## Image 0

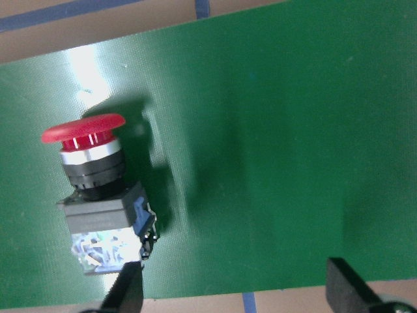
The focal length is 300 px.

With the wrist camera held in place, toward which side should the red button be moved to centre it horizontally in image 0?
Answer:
Right
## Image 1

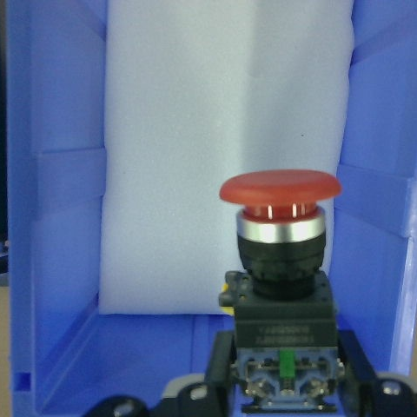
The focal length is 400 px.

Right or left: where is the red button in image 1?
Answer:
Right
